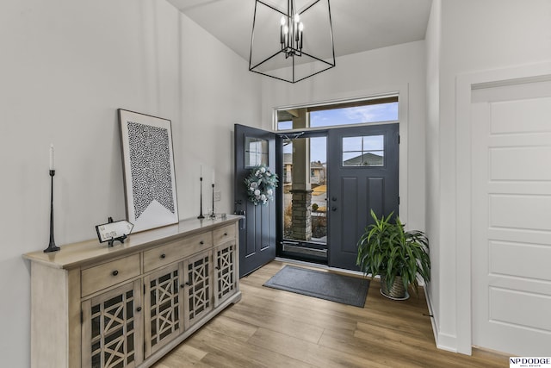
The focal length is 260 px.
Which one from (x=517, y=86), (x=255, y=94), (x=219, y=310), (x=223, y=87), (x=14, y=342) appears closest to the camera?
(x=14, y=342)

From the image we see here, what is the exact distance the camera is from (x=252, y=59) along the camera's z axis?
404 centimetres

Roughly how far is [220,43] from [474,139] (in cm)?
309

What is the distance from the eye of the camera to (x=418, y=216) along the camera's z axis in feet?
11.3

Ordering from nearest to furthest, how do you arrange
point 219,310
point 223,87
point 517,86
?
point 517,86 < point 219,310 < point 223,87

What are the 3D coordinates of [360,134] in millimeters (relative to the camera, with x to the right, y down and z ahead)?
(1228, -723, 3797)

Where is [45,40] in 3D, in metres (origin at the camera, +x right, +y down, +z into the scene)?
(-1.56, -0.97, 1.77)

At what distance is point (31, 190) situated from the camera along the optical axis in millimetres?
1706

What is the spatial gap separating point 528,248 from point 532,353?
2.66 ft

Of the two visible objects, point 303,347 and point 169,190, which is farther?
point 169,190

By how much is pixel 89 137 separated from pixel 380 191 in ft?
11.1

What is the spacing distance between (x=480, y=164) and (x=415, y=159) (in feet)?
4.36

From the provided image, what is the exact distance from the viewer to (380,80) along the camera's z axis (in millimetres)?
3674

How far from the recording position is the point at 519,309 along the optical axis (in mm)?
2047

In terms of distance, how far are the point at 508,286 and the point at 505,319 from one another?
27 centimetres

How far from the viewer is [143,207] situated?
7.63 ft

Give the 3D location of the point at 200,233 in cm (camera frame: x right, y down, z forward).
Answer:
(-71, 46, 246)

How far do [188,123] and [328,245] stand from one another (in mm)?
2667

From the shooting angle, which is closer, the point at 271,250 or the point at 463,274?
the point at 463,274

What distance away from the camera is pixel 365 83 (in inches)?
148

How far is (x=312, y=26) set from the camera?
3.13m

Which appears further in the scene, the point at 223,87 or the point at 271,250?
the point at 271,250

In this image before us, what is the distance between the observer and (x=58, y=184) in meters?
1.85
